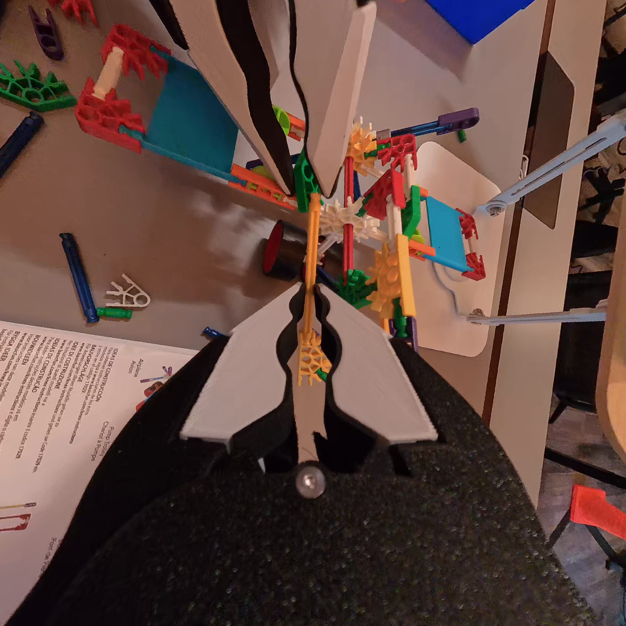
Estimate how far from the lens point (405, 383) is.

77 mm

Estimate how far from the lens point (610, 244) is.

1480 mm

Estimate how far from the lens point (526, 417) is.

392 mm

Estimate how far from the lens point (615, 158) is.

2170 mm

